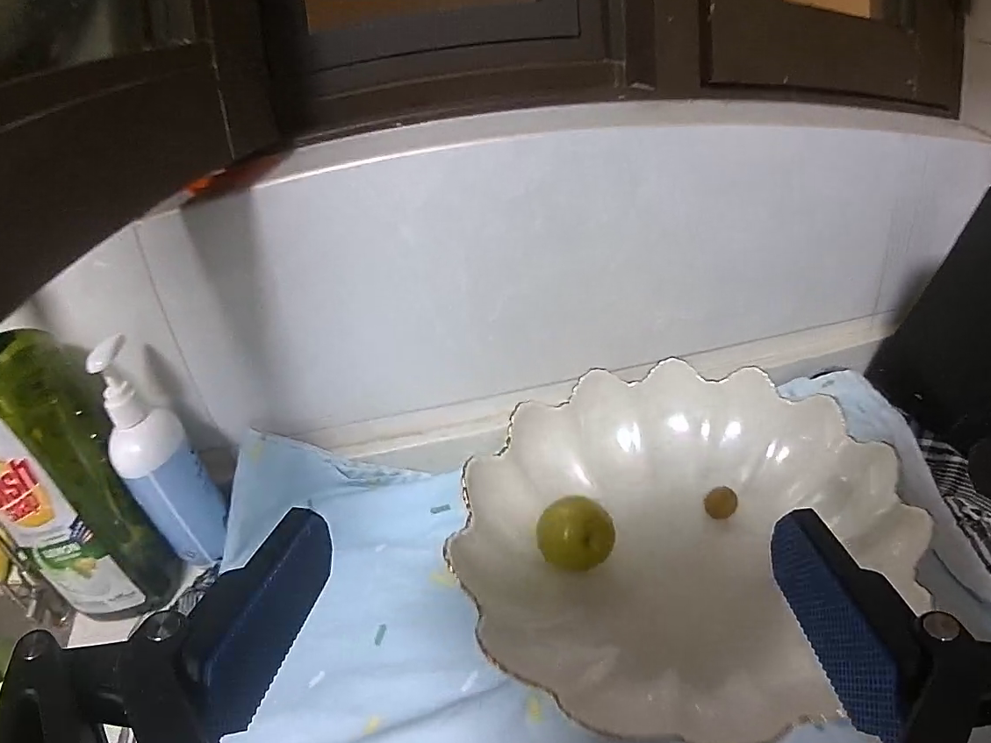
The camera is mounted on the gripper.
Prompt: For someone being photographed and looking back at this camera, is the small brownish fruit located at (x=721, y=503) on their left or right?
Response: Left

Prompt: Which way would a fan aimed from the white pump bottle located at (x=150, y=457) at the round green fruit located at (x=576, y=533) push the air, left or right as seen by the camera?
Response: Right

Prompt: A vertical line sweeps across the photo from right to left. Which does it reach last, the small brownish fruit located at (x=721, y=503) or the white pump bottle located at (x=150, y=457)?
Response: The white pump bottle

